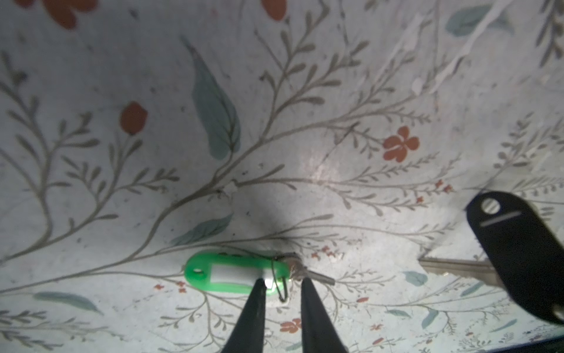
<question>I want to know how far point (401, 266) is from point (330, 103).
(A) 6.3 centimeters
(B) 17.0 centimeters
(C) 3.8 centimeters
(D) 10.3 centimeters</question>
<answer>D</answer>
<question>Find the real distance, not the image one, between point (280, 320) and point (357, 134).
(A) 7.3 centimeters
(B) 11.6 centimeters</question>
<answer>B</answer>
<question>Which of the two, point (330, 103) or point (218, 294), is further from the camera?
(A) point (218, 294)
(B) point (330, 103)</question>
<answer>A</answer>
